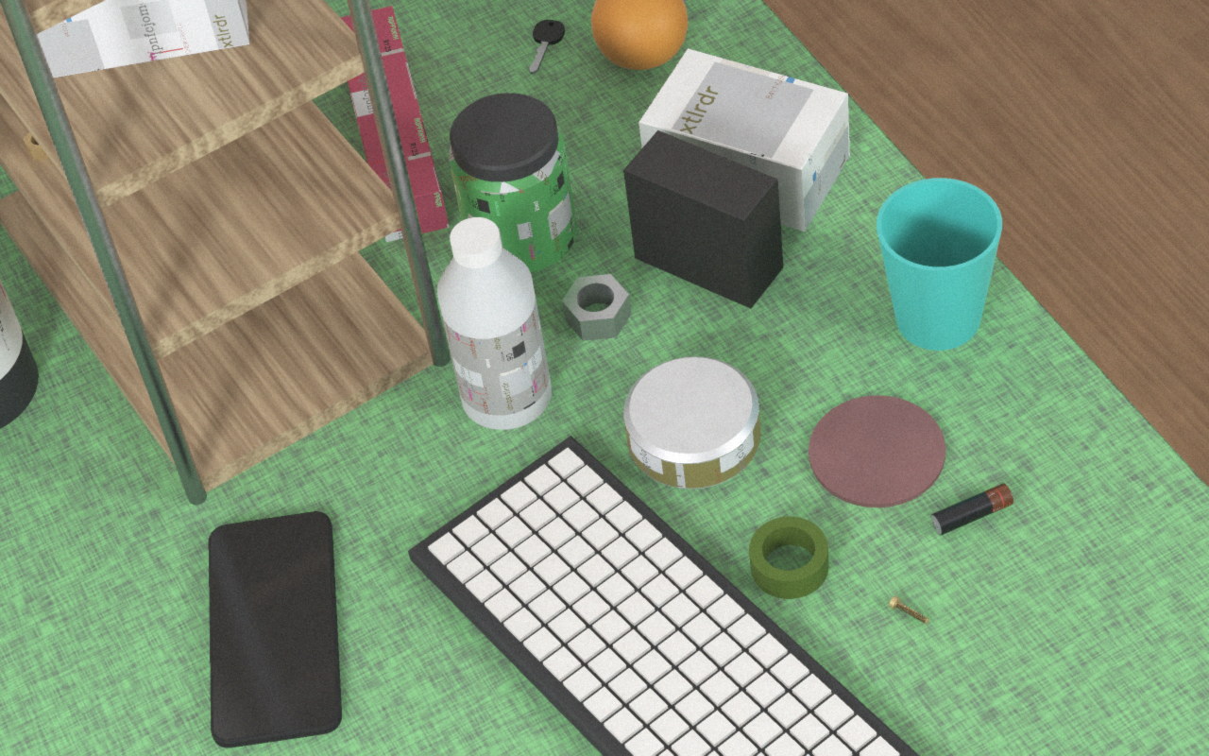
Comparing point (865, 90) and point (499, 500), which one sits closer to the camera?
point (499, 500)

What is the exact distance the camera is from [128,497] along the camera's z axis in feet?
5.33

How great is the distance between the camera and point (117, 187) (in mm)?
1411

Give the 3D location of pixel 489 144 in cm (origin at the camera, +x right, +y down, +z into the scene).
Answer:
(-7.5, -15.2, 164.4)

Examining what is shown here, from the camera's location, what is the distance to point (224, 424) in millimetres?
1636

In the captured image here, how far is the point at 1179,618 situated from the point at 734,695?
26.7 cm

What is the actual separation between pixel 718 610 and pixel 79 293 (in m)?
0.51

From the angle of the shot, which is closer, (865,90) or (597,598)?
(597,598)

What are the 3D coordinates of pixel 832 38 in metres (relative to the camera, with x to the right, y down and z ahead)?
(0.265, -0.394, 2.939)

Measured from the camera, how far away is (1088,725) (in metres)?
1.45

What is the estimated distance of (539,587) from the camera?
1529mm

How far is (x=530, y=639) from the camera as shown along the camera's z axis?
59.29 inches

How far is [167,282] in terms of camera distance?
1.54m

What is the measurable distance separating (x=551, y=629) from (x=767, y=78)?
0.43m

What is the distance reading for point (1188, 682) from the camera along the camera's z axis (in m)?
1.46

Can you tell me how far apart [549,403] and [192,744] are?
0.32 meters

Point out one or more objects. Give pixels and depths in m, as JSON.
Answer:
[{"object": "coaster", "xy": [876, 451], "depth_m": 1.585}, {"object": "battery", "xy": [972, 508], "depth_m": 1.539}]

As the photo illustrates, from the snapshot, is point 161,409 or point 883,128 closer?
point 161,409
